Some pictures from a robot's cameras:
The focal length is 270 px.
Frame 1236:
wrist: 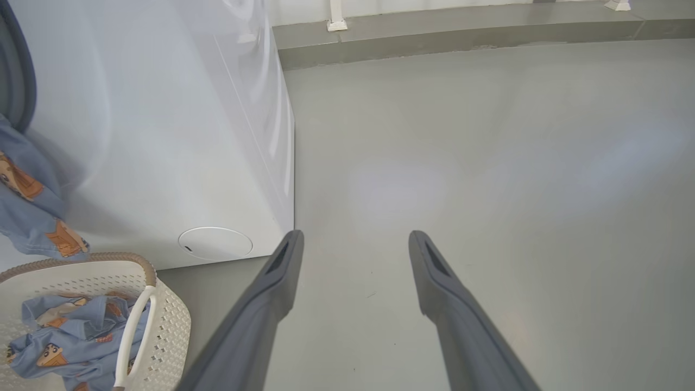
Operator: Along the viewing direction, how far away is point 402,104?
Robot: ~75.6 cm
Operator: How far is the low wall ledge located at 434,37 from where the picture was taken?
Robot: ~89.0 cm
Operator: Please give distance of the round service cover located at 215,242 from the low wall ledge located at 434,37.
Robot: ~91.9 cm
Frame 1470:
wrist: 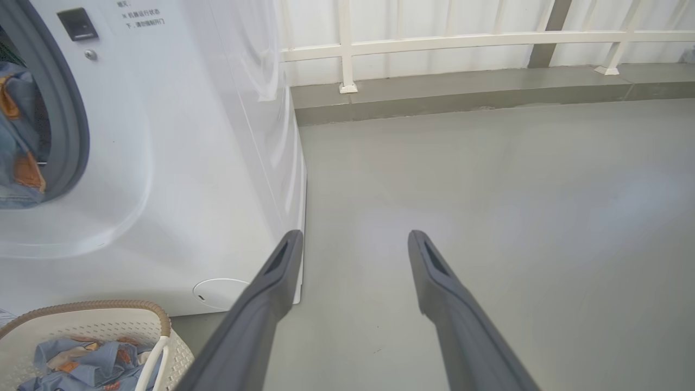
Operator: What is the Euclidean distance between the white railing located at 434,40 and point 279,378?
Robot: ~107.9 cm
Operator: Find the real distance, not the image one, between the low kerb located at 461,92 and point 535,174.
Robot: ~42.6 cm
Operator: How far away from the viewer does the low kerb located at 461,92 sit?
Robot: ~98.8 cm
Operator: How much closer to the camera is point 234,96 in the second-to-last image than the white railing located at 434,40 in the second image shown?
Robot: 66.1 cm
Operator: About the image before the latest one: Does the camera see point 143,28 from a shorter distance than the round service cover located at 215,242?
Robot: yes
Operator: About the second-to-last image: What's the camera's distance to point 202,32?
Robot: ~21.7 cm
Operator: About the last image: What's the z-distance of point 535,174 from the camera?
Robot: ~73.3 cm
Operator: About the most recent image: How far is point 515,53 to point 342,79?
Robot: ~74.8 cm
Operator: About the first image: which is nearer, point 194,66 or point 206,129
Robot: point 194,66
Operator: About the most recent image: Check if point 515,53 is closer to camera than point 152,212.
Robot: no
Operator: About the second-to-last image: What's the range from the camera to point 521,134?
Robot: ~65.5 cm
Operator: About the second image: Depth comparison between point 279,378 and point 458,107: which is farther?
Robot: point 458,107
